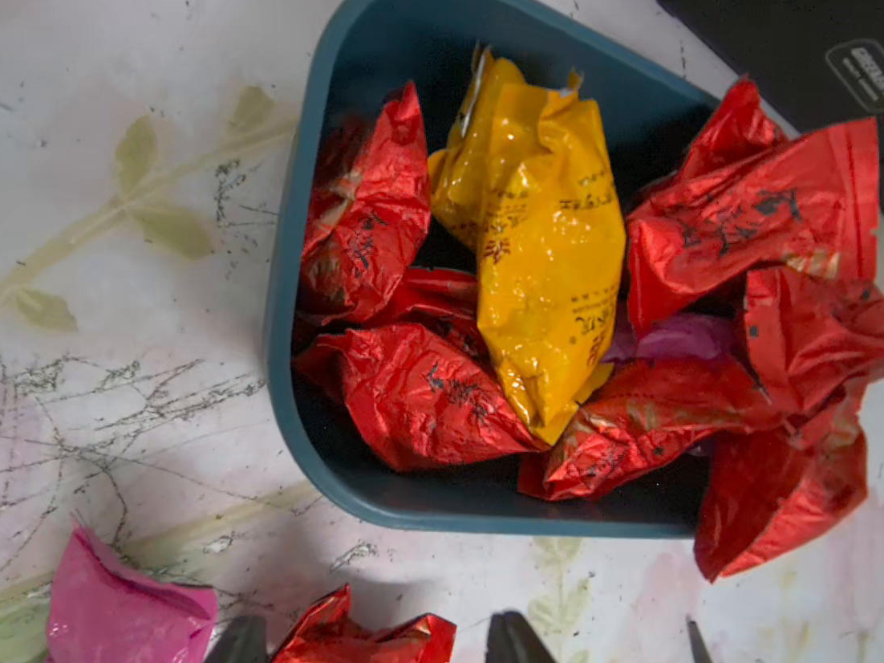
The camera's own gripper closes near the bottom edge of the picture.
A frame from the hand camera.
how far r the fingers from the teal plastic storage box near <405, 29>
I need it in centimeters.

The Euclidean distance from the gripper fingertips to the teal plastic storage box near <405, 29> is 17.3 cm.

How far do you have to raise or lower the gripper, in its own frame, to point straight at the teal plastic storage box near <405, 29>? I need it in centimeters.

The up/down move of the end effector in its own frame that lines it up with the teal plastic storage box near <405, 29> is 9.3 cm up.

